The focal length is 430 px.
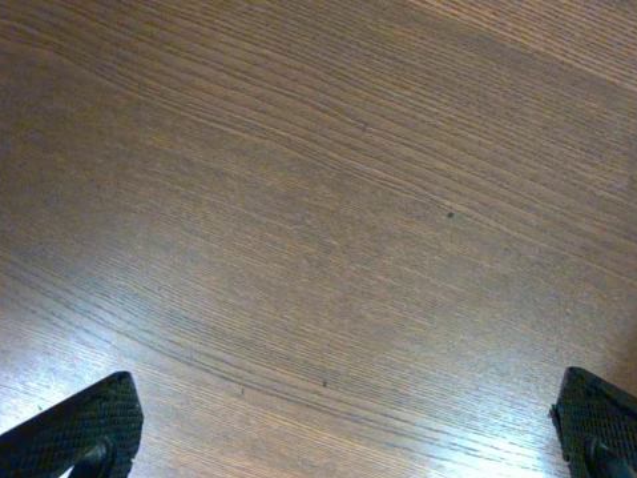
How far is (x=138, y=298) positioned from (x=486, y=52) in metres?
0.270

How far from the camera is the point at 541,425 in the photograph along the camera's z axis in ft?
0.932

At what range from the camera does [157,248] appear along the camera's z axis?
0.959 feet

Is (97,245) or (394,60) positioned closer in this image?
(394,60)

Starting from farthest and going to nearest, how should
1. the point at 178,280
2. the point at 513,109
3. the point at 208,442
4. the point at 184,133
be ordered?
the point at 208,442, the point at 178,280, the point at 184,133, the point at 513,109

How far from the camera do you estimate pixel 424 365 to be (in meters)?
0.286

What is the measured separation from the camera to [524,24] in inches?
9.34

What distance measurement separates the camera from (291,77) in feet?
0.853

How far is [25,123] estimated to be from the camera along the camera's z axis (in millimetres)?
287

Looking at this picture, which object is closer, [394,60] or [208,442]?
[394,60]

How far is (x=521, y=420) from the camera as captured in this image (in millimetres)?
285

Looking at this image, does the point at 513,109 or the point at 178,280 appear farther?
the point at 178,280

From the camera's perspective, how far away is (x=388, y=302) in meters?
0.280

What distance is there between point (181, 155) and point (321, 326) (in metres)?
0.142

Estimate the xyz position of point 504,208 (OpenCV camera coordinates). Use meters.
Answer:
(0.115, -0.019, 0.259)

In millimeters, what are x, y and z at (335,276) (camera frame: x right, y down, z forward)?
(12, 24, 281)

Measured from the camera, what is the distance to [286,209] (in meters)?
0.276

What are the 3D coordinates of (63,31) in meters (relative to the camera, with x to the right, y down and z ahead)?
(-0.154, -0.125, 0.272)

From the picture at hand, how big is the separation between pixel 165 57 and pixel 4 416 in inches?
11.21

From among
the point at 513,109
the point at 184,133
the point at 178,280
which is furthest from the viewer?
the point at 178,280

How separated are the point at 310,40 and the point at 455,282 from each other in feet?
0.566

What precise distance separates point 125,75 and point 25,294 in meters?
0.166

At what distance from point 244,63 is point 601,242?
0.246 m
